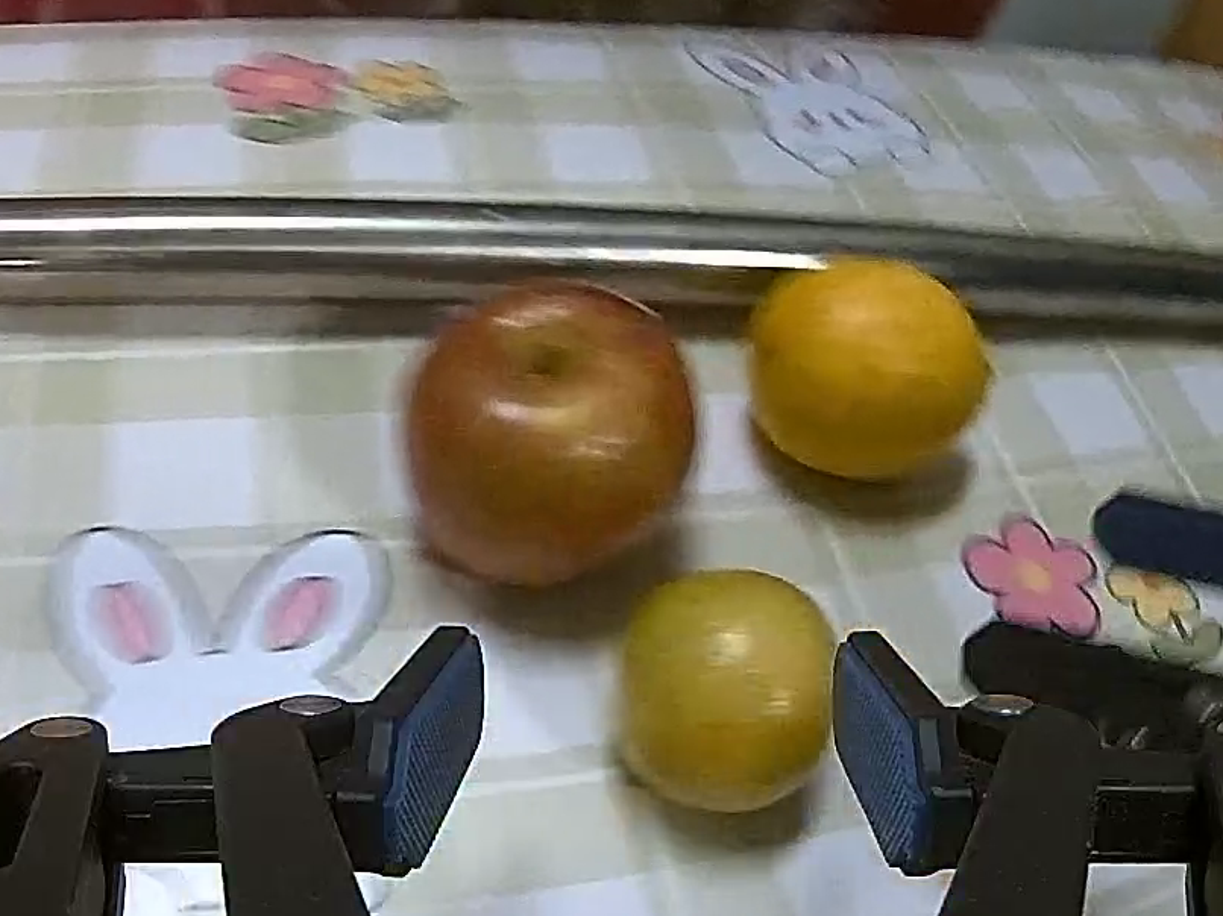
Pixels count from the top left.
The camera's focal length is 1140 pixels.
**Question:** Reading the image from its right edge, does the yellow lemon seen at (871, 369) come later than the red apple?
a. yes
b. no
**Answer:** b.

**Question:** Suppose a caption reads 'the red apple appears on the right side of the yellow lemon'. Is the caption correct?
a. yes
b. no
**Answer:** b.

